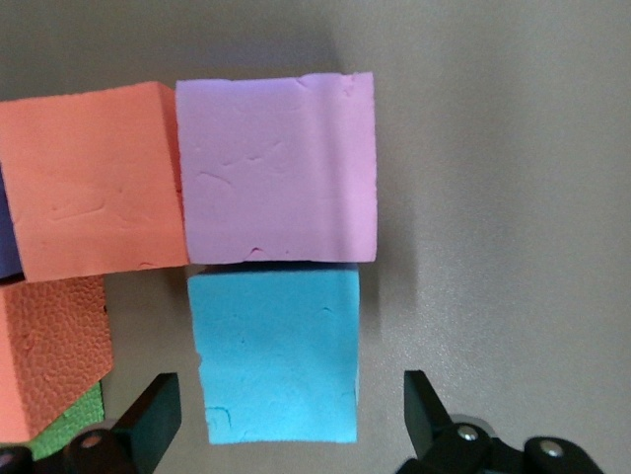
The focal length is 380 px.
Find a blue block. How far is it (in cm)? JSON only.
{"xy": [277, 326], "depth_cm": 13.0}
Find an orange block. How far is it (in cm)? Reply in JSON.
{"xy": [91, 160], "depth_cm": 12.6}
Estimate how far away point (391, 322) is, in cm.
18.9
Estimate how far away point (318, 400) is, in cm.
13.1
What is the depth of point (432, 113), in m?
0.175
